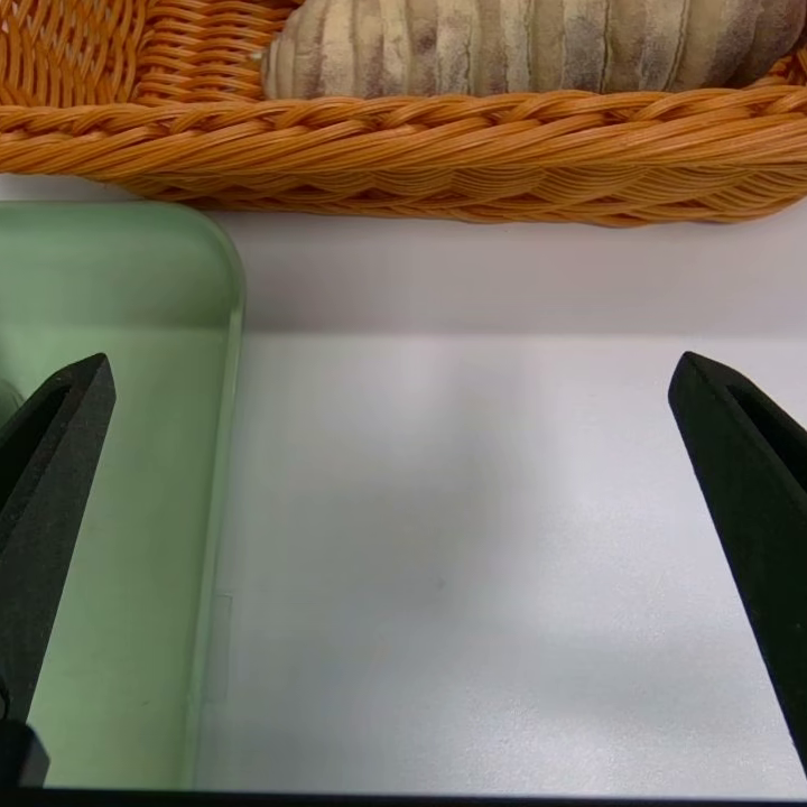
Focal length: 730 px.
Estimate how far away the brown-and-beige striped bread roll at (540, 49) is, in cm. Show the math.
Physical size ~ 14.1 cm
Edges: (267, 49), (796, 49)
Apparent size = 796 - 267 = 529 px
Depth = focal length * physical size / apparent size = 730 * 14.1 / 529 = 19.5 cm
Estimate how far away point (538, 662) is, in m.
0.208
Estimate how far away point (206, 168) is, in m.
0.169
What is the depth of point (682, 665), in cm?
20.4
